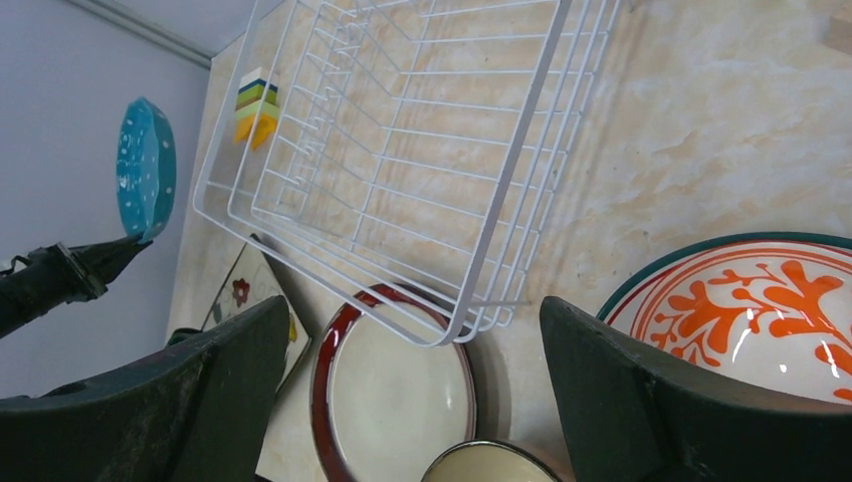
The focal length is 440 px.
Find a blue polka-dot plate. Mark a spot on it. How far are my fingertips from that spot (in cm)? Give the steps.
Where the fingertips would meet: at (414, 304), depth ≈ 14.9 cm
Blue polka-dot plate: at (146, 171), depth ≈ 57.8 cm
Forward = object depth - fingertip depth = 57.8 - 14.9 = 42.9 cm
Right of the fingertips ≈ -37.3 cm
Down from the fingertips ≈ -11.8 cm
Straight-line distance = √(forward² + right² + down²) = √(42.9² + (-37.3)² + (-11.8)²) = 58.1 cm
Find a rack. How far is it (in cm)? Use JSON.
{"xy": [398, 186], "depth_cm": 45.1}
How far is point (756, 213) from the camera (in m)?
0.250
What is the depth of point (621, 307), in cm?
26.3
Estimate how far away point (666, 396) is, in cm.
7.3
